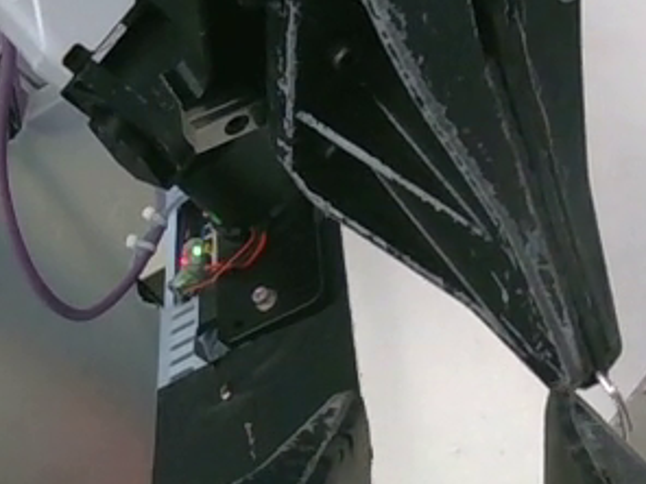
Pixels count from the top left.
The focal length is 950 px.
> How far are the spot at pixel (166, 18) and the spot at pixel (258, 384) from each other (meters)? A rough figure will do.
Straight line: 0.19 m.
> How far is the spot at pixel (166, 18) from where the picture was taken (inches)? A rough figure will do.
Looks like 19 in.
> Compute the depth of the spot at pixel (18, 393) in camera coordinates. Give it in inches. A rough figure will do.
Looks like 24 in.
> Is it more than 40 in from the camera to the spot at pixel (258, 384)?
No.
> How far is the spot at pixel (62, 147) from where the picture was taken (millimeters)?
782 mm from the camera.
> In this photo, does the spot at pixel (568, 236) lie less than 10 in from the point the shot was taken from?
Yes.
